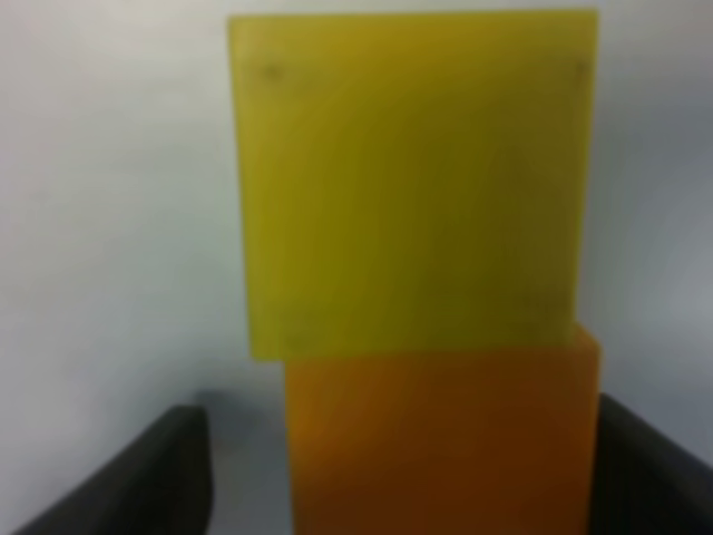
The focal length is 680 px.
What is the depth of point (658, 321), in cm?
12.6
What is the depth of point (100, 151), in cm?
11.0
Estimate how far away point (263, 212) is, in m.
0.080
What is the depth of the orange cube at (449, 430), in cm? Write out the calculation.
Actual span ≈ 4.2 cm
Edges: (287, 430), (595, 430)
Span in the image = 595 - 287 = 308 px
Distance from the camera = focal length * actual span / span in the image = 680 * 4.2 / 308 = 9.3 cm
